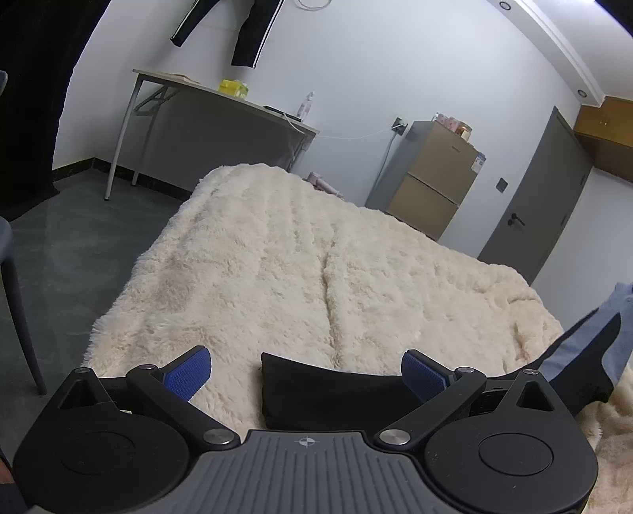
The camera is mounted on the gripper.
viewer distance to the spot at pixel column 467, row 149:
51.8 in.
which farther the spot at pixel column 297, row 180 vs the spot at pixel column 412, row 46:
The spot at pixel column 412, row 46.
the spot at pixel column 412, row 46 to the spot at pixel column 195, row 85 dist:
53.4 in.
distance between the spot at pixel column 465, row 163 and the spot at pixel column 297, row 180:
39.3 in.
